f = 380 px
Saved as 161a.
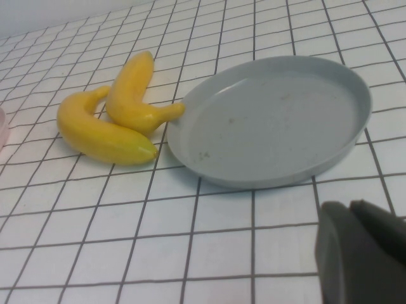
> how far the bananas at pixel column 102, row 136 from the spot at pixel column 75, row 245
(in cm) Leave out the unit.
11.1
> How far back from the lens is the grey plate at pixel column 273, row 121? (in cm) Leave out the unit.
37.5
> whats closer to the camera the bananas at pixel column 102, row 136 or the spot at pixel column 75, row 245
spot at pixel column 75, row 245
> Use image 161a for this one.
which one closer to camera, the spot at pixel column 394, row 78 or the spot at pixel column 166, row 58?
spot at pixel column 394, row 78
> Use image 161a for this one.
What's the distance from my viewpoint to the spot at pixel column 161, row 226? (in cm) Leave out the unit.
32.0
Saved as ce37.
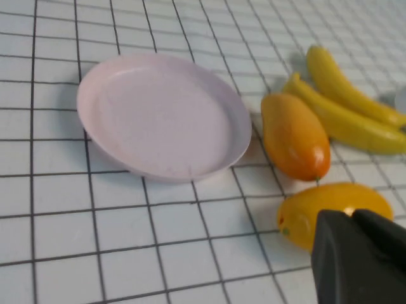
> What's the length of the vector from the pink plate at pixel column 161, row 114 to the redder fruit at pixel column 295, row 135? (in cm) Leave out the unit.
13.9
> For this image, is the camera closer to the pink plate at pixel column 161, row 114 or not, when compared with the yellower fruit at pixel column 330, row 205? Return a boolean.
False
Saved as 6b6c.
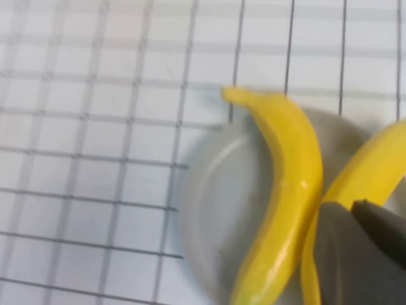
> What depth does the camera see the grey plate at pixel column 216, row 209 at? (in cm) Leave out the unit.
34.3
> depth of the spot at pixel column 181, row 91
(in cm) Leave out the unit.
38.3
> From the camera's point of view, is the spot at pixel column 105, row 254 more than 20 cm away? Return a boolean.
True
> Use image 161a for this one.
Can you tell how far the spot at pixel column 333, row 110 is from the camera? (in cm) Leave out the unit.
35.8
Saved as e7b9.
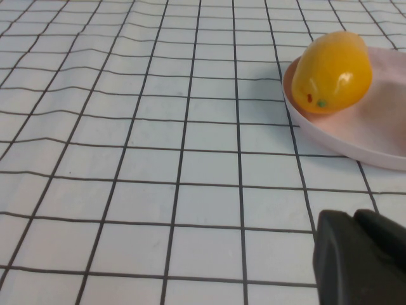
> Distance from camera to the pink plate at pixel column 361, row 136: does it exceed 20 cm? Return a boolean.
True
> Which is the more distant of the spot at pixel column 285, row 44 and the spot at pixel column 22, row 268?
spot at pixel column 285, row 44
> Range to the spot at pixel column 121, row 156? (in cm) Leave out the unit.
30.6
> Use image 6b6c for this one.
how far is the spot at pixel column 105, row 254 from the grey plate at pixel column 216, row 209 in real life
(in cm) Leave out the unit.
10.9
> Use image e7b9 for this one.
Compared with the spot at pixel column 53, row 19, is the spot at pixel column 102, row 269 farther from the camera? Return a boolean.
False
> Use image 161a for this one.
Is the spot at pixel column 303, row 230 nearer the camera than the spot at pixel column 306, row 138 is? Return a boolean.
True
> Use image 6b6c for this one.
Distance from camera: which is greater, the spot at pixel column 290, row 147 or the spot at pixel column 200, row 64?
spot at pixel column 200, row 64
